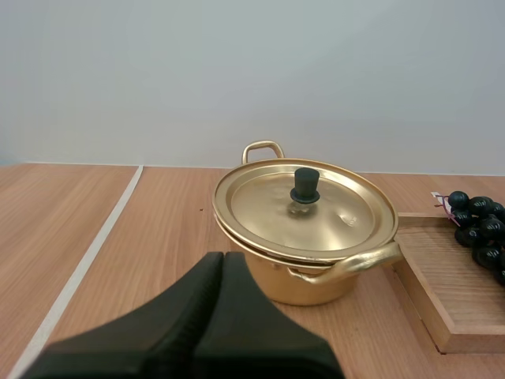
Q: Using a camera-centered coordinate system with x right, y down, z forward, where is the black knob, in centimetres?
A: (4.2, 0.6, 27.7)
Q: Determine the vector, in centimetres, from the camera's origin to the lid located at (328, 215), with components along x right, y down, z forward.
A: (6.2, 2.4, 26.8)
